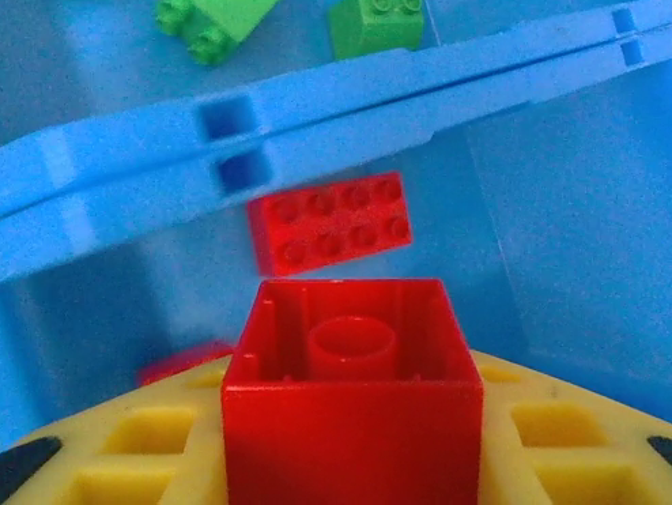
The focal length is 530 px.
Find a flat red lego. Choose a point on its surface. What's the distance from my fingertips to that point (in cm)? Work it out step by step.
Where the fingertips would meet: at (353, 380), depth ≈ 9.3 cm
Flat red lego: at (328, 222), depth ≈ 21.1 cm
Ahead = object depth - fingertip depth = 21.1 - 9.3 = 11.8 cm
Right of the fingertips ≈ -0.9 cm
Down from the fingertips ≈ -1.8 cm
Straight-line distance = √(ahead² + right² + down²) = √(11.8² + (-0.9)² + (-1.8)²) = 12.0 cm
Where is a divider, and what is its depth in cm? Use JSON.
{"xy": [318, 117], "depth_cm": 11.1}
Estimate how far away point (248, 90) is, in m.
0.104
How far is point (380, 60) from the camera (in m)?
0.119
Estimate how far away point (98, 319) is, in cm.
18.5
